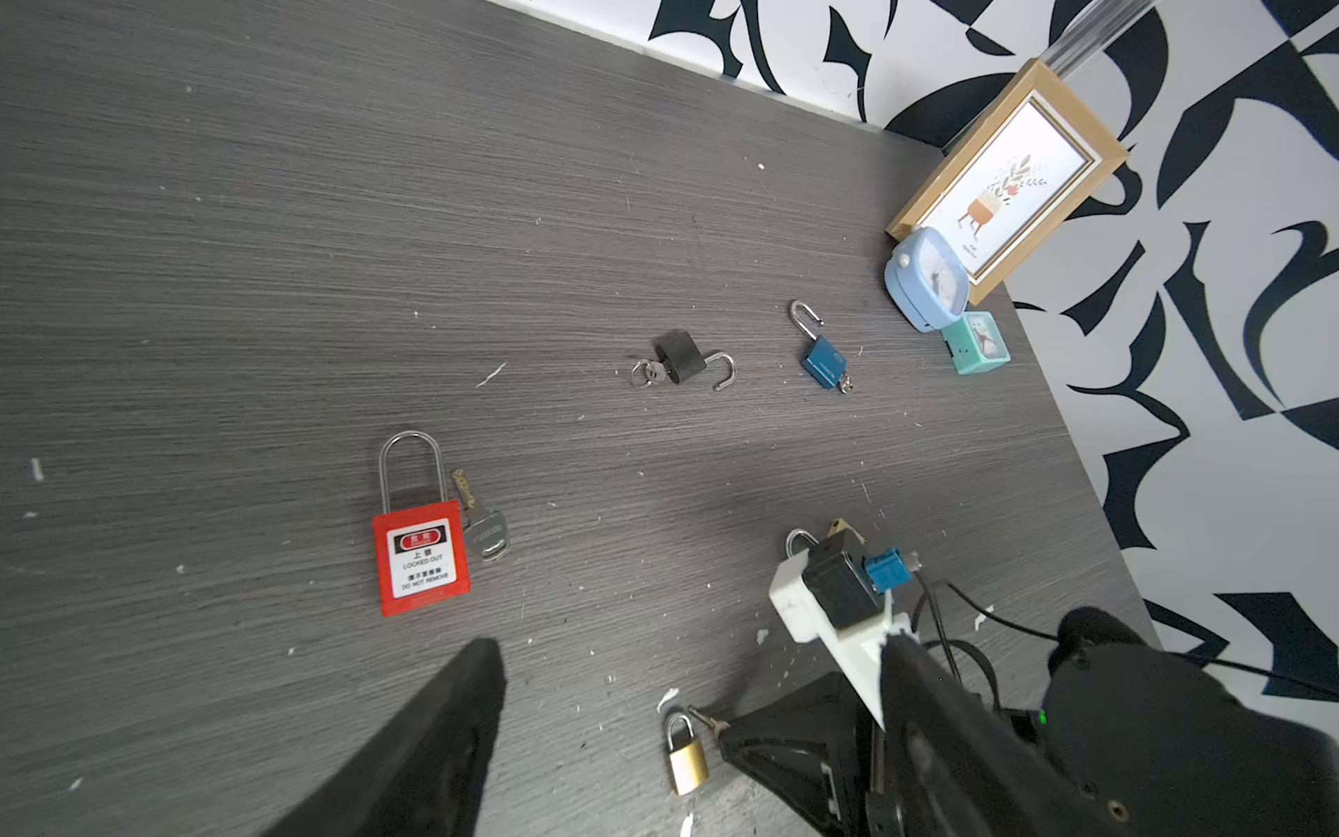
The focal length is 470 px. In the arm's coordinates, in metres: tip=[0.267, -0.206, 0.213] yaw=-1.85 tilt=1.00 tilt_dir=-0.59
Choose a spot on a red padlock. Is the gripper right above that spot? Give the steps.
Red padlock: at (420, 555)
Going straight down, the gripper lands at: (524, 657)
Offset right in the picture ≈ -0.059 m
Offset up in the picture ≈ 0.043 m
Picture right, in the arm's axes = (cos(yaw), sin(yaw)) = (cos(-1.85), sin(-1.85)) = (-0.276, -0.961)
Picture up, in the arm's axes = (-sin(yaw), cos(yaw)) = (0.961, -0.276)
Move = offset right × picture right + offset up × picture up = -0.059 × (-0.276, -0.961) + 0.043 × (0.961, -0.276) = (0.058, 0.045) m
Goal = tip + move = (0.267, -0.206) + (0.058, 0.045) = (0.325, -0.161) m
Length of the move = √(0.058² + 0.045²) = 0.073 m
Lined up (within 0.02 m)? 0.073 ≥ 0.02, so no
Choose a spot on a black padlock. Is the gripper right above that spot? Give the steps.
Black padlock: at (681, 358)
Going straight down, the gripper lands at: (524, 657)
Offset right in the picture ≈ 0.084 m
Offset up in the picture ≈ 0.189 m
Picture right, in the arm's axes = (cos(yaw), sin(yaw)) = (cos(-1.85), sin(-1.85)) = (-0.276, -0.961)
Picture up, in the arm's axes = (-sin(yaw), cos(yaw)) = (0.961, -0.276)
Move = offset right × picture right + offset up × picture up = 0.084 × (-0.276, -0.961) + 0.189 × (0.961, -0.276) = (0.158, -0.133) m
Goal = tip + move = (0.267, -0.206) + (0.158, -0.133) = (0.425, -0.339) m
Length of the move = √(0.158² + (-0.133)²) = 0.207 m
Lined up (within 0.02 m)? 0.207 ≥ 0.02, so no
